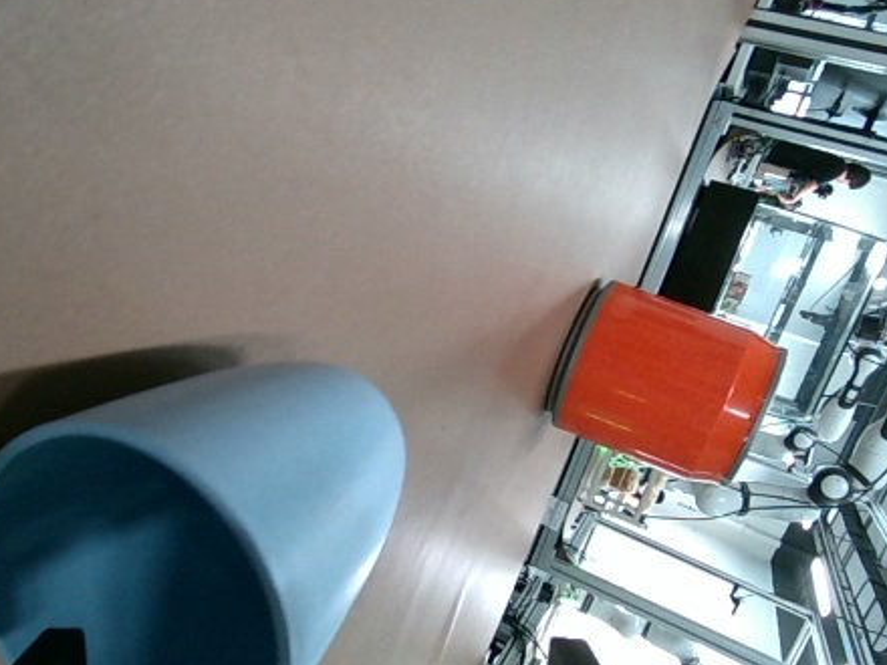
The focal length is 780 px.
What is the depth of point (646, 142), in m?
0.784
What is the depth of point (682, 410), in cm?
77.1
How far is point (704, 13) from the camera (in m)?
0.804
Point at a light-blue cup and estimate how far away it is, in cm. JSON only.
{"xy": [196, 520], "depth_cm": 21.1}
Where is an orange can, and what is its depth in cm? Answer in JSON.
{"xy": [664, 383], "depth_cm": 77.5}
